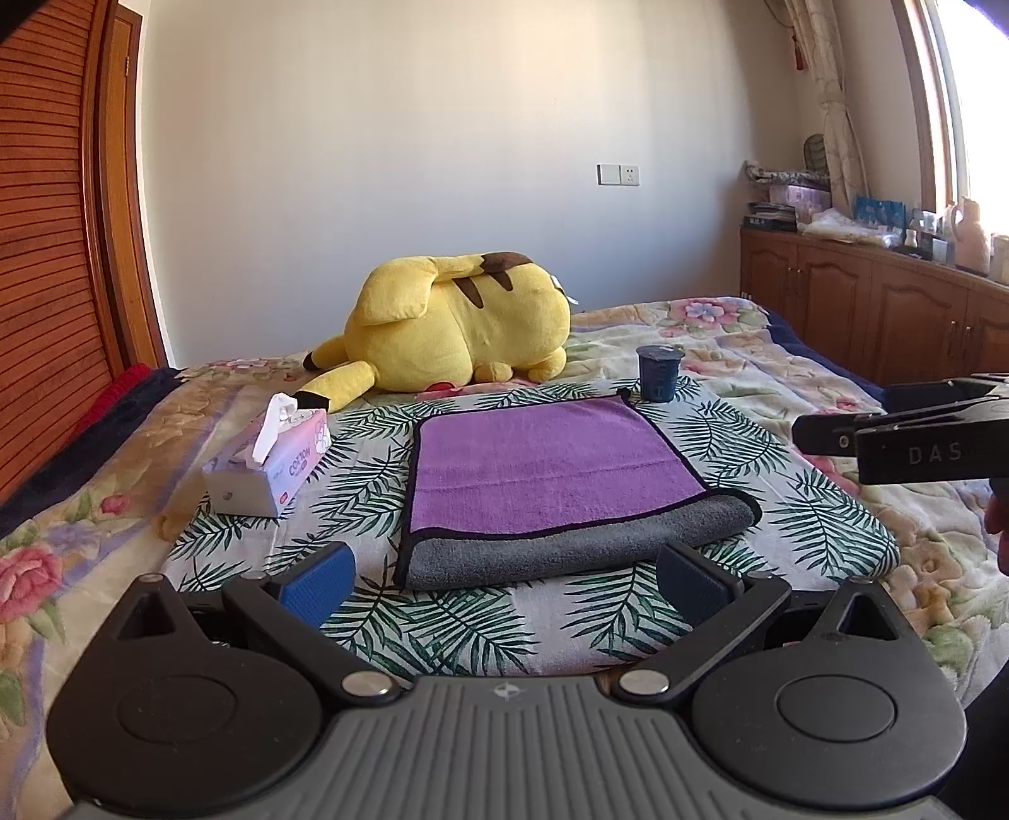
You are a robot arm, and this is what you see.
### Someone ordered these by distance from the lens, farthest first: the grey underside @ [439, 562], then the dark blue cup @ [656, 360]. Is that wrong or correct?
Wrong.

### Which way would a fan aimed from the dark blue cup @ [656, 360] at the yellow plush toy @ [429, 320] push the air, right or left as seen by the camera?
Left.

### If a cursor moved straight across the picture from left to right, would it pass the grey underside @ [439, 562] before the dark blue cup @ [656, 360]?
Yes.

